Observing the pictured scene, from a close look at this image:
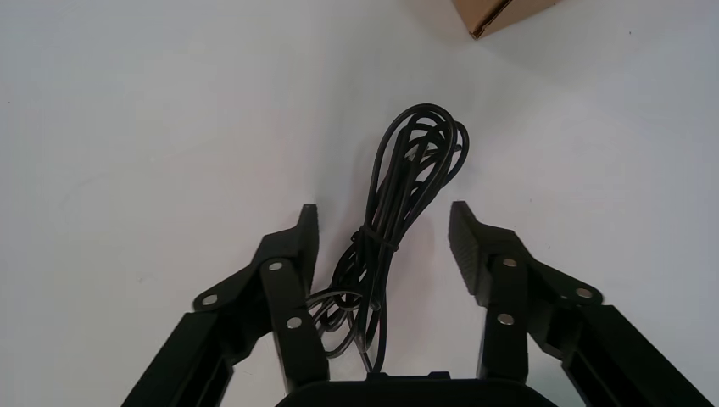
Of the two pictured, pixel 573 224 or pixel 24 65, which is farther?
pixel 573 224

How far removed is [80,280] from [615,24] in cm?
31.2

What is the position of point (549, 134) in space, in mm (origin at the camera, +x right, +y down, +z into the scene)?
(104, -41, 205)

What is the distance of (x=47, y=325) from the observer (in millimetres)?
152

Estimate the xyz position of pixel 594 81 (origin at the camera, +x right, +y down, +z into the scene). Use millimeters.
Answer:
(136, -73, 213)

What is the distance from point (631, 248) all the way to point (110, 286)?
26.7 cm

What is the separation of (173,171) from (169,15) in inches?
2.86

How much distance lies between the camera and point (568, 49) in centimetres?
21.2

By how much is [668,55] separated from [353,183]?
0.213 metres

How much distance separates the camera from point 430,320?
0.185 m

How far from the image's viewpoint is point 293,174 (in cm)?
17.6

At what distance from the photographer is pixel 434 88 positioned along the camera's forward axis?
0.193m

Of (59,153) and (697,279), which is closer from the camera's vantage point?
(59,153)

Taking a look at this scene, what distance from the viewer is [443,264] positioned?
0.188 m

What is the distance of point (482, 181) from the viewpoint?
195 millimetres

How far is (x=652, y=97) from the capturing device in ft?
0.722

